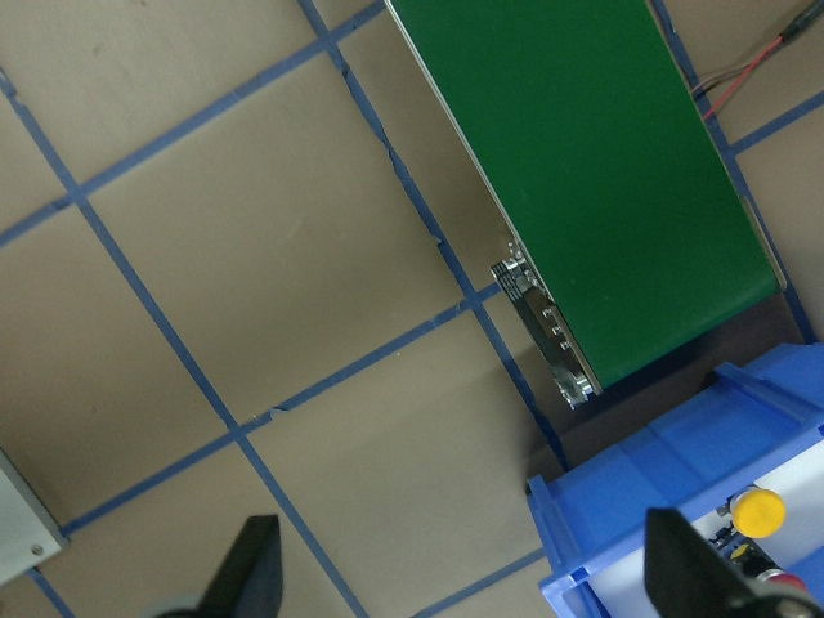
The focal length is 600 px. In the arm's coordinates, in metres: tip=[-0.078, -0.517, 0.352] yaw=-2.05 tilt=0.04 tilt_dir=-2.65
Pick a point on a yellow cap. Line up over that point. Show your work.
Yellow cap: at (760, 511)
Spot straight below the gripper: (417, 322)
Offset right in the image ≈ 0.245 m
Offset up in the image ≈ -0.131 m
Image right, in the arm's axes = (cos(yaw), sin(yaw)) = (cos(-2.05), sin(-2.05)) = (-0.461, -0.887)
Image up, in the arm's axes = (-sin(yaw), cos(yaw)) = (0.887, -0.461)
Move = offset right × image right + offset up × image up = 0.245 × (-0.461, -0.887) + (-0.131) × (0.887, -0.461) = (-0.229, -0.157) m
New position = tip + move = (-0.078, -0.517) + (-0.229, -0.157) = (-0.307, -0.674) m
Length of the move = √((-0.229)² + (-0.157)²) = 0.278 m
Lined up already (within 0.02 m)? 0.278 ≥ 0.02, so no
